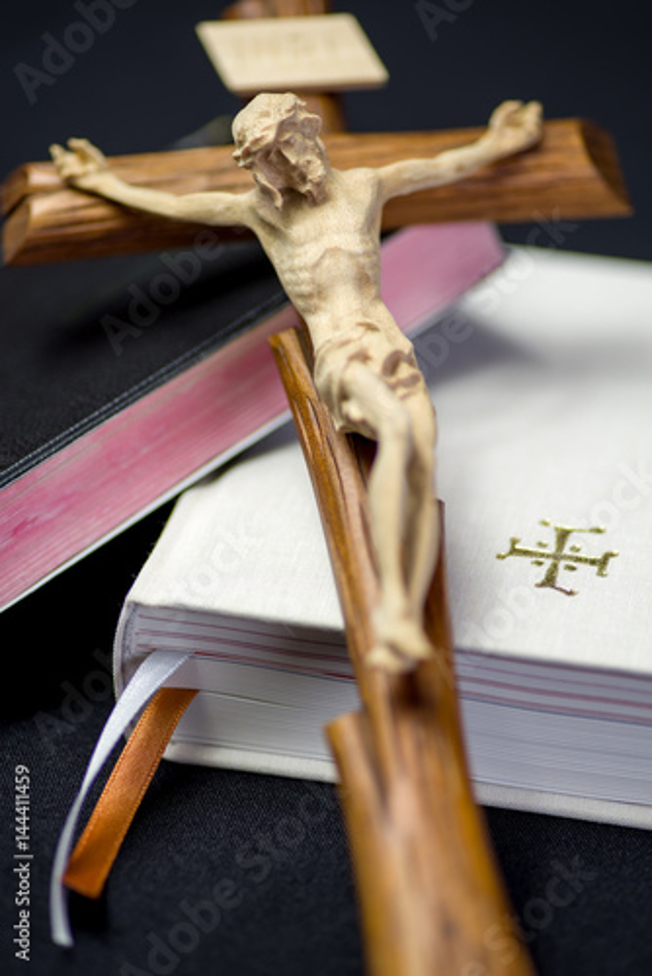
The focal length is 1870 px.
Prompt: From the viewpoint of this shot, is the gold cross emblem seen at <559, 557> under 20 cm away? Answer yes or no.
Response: no

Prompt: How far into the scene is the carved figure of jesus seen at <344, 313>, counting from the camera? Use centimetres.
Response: 36.0 cm

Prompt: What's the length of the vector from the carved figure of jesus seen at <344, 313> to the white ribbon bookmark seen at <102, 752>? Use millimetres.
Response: 95 mm

